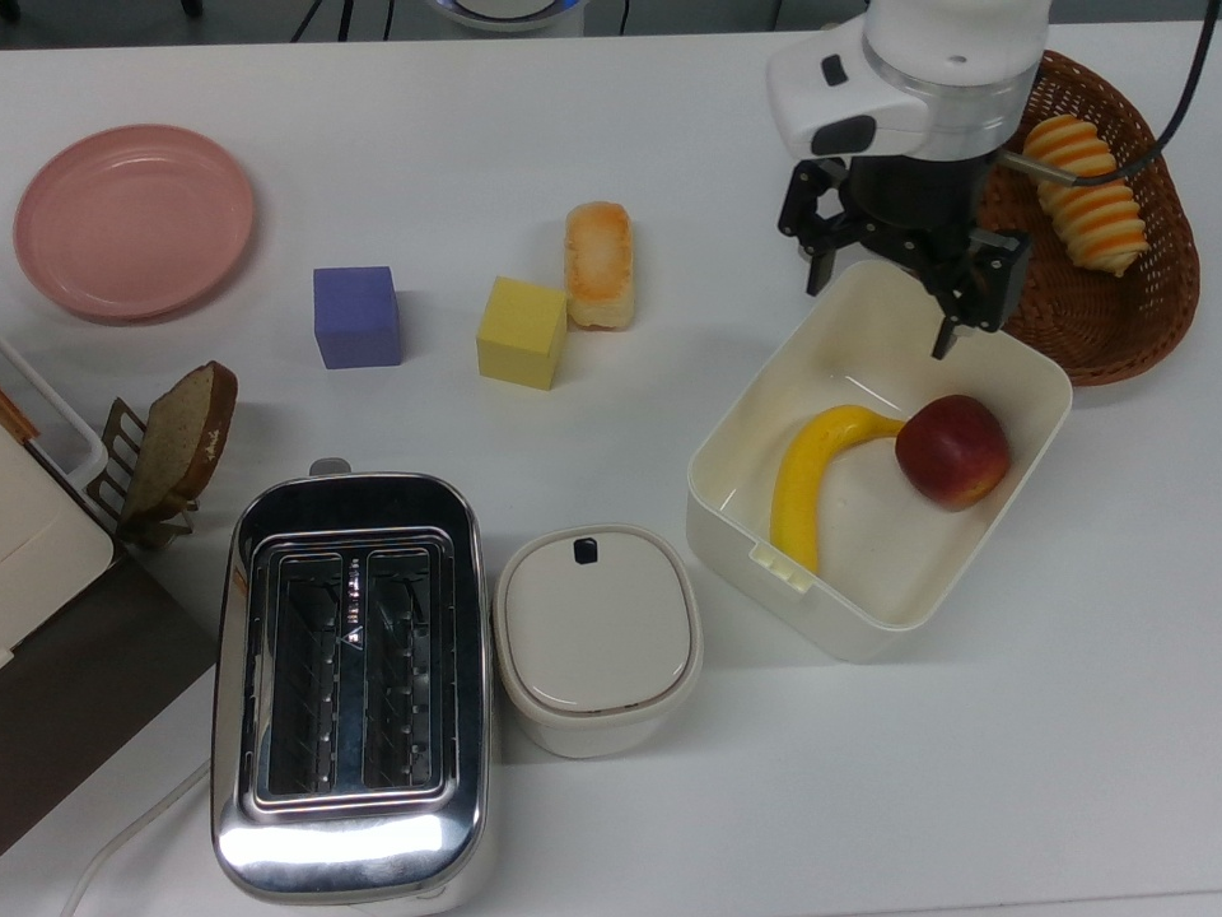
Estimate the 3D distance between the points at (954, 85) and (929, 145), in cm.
3.7
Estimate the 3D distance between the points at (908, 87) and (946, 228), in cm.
11.4
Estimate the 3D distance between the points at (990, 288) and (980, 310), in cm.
1.9
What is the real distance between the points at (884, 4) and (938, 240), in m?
0.152
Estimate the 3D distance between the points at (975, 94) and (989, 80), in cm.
0.9
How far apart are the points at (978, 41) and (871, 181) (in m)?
0.108
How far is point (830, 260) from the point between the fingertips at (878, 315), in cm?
4.8
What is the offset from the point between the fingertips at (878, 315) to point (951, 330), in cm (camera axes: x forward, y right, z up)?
-4.2, 3.4, -1.5
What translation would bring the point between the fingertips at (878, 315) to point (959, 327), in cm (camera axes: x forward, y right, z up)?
-4.8, 3.7, -1.4
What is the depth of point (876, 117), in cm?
55.9
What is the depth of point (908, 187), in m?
0.604
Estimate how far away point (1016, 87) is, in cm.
54.8
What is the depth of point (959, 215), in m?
0.625
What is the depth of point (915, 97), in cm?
54.8
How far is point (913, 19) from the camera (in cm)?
52.7
